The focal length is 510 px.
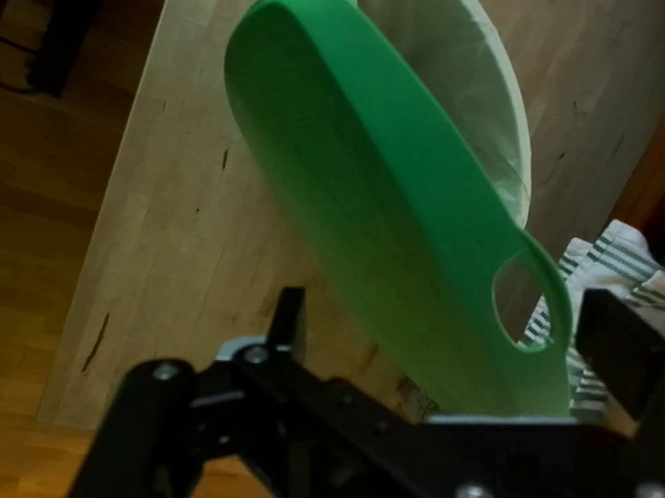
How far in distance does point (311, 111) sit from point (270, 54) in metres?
0.029

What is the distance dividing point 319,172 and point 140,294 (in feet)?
1.481

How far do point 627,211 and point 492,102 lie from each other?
0.954 ft

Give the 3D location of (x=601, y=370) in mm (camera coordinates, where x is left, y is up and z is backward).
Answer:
(-78, -35, -145)

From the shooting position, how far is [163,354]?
24.88 inches

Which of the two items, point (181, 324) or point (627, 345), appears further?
point (181, 324)

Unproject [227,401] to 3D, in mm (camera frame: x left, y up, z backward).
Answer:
(23, -34, -113)

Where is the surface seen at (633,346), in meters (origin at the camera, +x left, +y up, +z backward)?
(-0.077, -0.025, -0.128)

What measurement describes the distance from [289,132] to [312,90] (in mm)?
34

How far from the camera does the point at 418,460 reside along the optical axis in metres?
0.074

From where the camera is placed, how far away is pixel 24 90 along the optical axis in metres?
1.275

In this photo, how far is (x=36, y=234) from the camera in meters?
1.410

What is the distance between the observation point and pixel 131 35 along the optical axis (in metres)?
1.284

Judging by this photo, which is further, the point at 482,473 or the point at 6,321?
the point at 6,321

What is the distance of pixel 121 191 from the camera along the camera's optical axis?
1.827ft

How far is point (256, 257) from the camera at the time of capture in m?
0.622

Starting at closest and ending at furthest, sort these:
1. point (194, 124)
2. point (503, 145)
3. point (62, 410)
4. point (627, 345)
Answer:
point (627, 345) < point (503, 145) < point (194, 124) < point (62, 410)

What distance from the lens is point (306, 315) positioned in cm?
66.5

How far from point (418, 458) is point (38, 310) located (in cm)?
165.5

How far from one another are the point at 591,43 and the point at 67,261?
1.380 meters

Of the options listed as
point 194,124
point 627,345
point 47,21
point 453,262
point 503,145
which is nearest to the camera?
point 627,345

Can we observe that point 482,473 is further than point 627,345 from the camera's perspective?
No

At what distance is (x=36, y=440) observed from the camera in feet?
5.335
